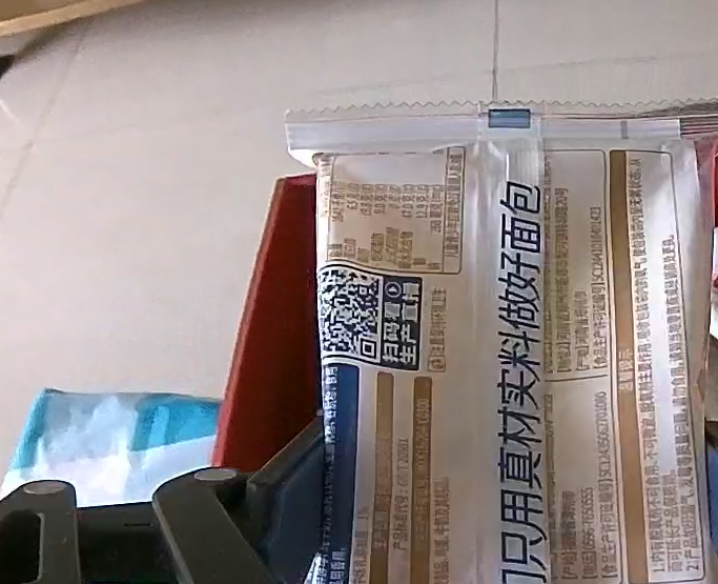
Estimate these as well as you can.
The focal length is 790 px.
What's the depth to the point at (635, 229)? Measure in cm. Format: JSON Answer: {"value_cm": 14.3}
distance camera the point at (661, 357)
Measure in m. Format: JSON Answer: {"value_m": 0.134}
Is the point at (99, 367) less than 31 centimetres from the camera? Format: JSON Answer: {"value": false}
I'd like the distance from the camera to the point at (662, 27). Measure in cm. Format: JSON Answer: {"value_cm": 71.2}
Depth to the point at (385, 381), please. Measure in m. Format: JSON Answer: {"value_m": 0.137}
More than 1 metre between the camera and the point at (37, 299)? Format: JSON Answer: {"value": false}
